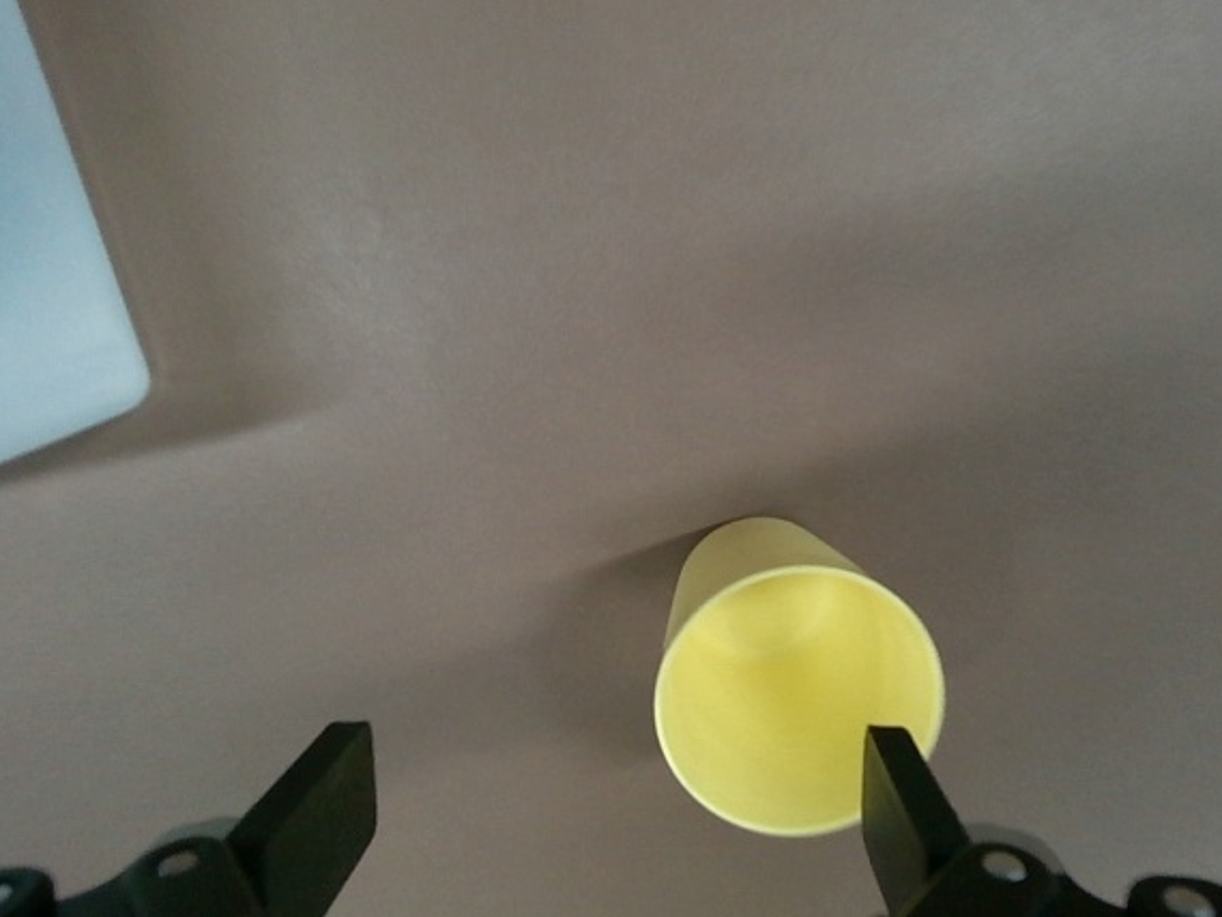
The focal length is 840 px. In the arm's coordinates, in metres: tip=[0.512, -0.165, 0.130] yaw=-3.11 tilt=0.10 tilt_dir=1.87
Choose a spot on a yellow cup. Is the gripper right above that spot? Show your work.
Yellow cup: pixel (789, 653)
Going straight down, the gripper lands at: (631, 569)
Error right in the picture ≈ 0.055 m
Error up in the picture ≈ -0.031 m
Picture right, in the arm's axes = (cos(yaw), sin(yaw)) = (cos(-3.11), sin(-3.11)) = (-1.000, -0.032)
Picture up, in the arm's axes = (-sin(yaw), cos(yaw)) = (0.032, -1.000)
Move = error right × picture right + error up × picture up = 0.055 × (-1.000, -0.032) + (-0.031) × (0.032, -1.000) = (-0.056, 0.029) m
Goal = tip + move = (0.512, -0.165) + (-0.056, 0.029) = (0.456, -0.136) m
Length of the move = √((-0.056)² + 0.029²) = 0.063 m
Lined up (within 0.02 m)? 0.063 ≥ 0.02, so no
